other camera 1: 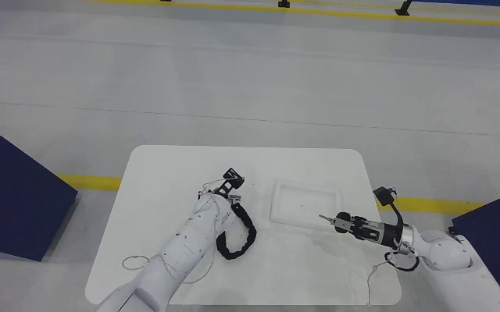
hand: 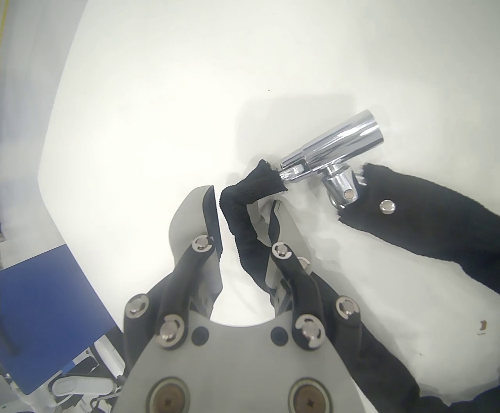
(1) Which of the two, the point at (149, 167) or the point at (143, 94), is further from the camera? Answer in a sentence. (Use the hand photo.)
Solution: Between the point at (149, 167) and the point at (143, 94), the object deeper in the scene is the point at (149, 167).
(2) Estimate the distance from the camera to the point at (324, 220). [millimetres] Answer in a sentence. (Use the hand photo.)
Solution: From where the picture was taken, the point at (324, 220) is about 122 mm away.
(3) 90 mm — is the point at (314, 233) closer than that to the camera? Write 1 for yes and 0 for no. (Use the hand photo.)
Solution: 0
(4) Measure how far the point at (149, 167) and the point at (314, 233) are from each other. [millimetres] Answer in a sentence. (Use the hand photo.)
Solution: The direct distance between the point at (149, 167) and the point at (314, 233) works out to 158 mm.
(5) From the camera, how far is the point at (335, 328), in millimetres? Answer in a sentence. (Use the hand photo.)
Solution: The z-distance from the camera to the point at (335, 328) is 64 mm.
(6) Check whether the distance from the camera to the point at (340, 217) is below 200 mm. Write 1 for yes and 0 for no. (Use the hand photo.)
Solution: 1
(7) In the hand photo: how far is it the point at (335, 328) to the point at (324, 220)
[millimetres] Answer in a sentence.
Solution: The actual distance between the point at (335, 328) and the point at (324, 220) is close to 70 mm.
